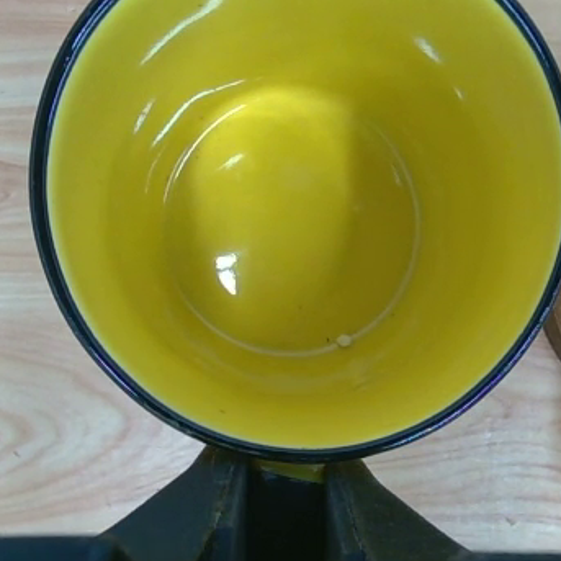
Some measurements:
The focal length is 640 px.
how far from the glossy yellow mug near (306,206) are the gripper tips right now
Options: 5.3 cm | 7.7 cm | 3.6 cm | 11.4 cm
5.3 cm
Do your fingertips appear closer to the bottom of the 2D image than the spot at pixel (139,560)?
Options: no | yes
no
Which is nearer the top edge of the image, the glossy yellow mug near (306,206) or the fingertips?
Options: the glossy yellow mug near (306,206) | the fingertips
the glossy yellow mug near (306,206)
